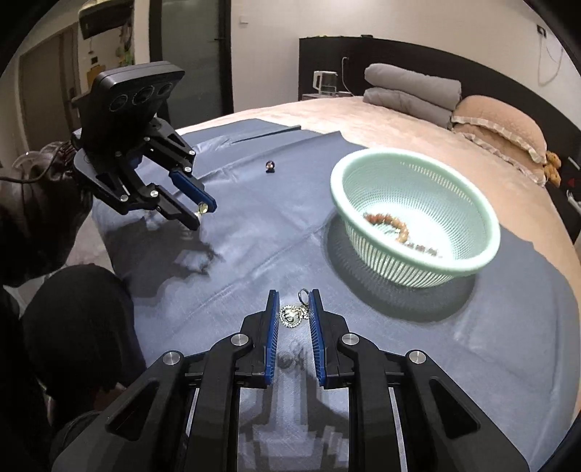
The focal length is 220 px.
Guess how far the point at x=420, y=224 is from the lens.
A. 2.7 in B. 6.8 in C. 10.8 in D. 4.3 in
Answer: C.
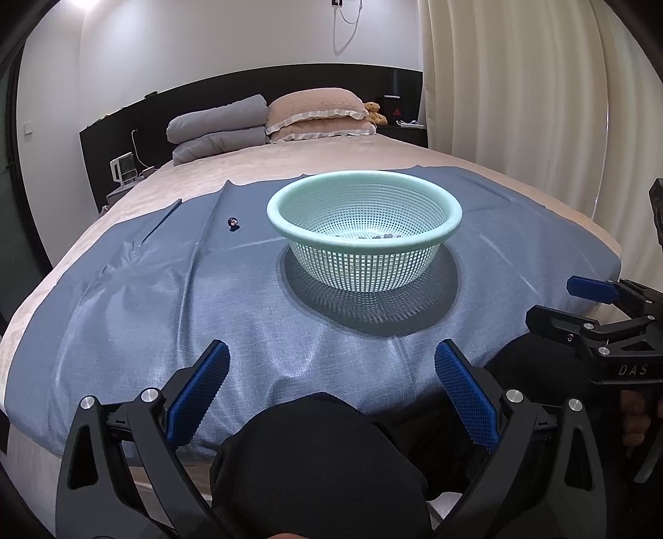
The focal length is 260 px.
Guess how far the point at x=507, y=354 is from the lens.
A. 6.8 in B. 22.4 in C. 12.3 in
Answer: A.
